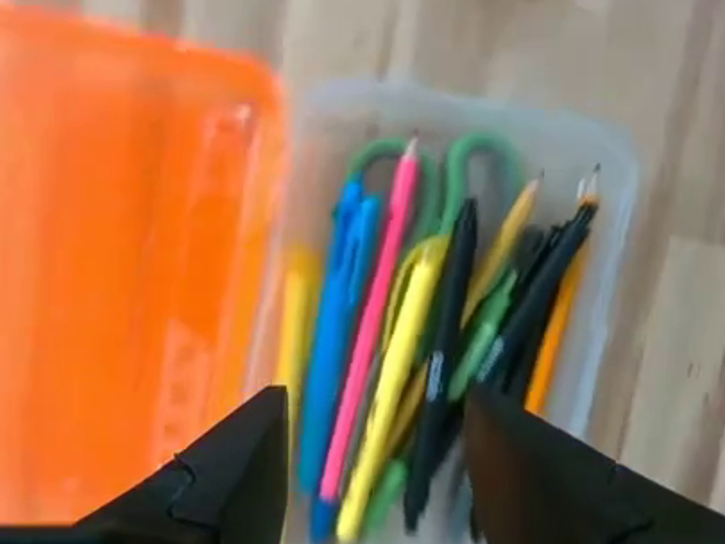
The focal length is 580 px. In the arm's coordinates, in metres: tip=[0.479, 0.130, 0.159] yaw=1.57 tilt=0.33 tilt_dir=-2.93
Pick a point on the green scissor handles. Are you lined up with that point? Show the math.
Green scissor handles: at (455, 169)
Where the gripper would land: (382, 357)
Gap right in the picture ≈ 0.030 m
Gap up in the picture ≈ 0.077 m
Picture right, in the arm's axes = (cos(yaw), sin(yaw)) = (cos(1.57), sin(1.57)) = (0.001, 1.000)
Picture up, in the arm's axes = (-sin(yaw), cos(yaw)) = (-1.000, 0.001)
Move = gap right × picture right + gap up × picture up = 0.030 × (0.001, 1.000) + 0.077 × (-1.000, 0.001) = (-0.077, 0.030) m
Goal = tip + move = (0.479, 0.130) + (-0.077, 0.030) = (0.402, 0.160) m
Length of the move = √((-0.077)² + 0.030²) = 0.083 m
Lined up (within 0.02 m)? 0.083 ≥ 0.02, so no
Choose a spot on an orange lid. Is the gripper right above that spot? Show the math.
Orange lid: at (63, 260)
Where the gripper would land: (382, 357)
Gap right in the picture ≈ -0.137 m
Gap up in the picture ≈ 0.042 m
Picture right, in the arm's axes = (cos(yaw), sin(yaw)) = (cos(1.57), sin(1.57)) = (0.001, 1.000)
Picture up, in the arm's axes = (-sin(yaw), cos(yaw)) = (-1.000, 0.001)
Move = gap right × picture right + gap up × picture up = -0.137 × (0.001, 1.000) + 0.042 × (-1.000, 0.001) = (-0.042, -0.137) m
Goal = tip + move = (0.479, 0.130) + (-0.042, -0.137) = (0.437, -0.007) m
Length of the move = √((-0.042)² + (-0.137)²) = 0.143 m
Lined up (within 0.02 m)? 0.143 ≥ 0.02, so no
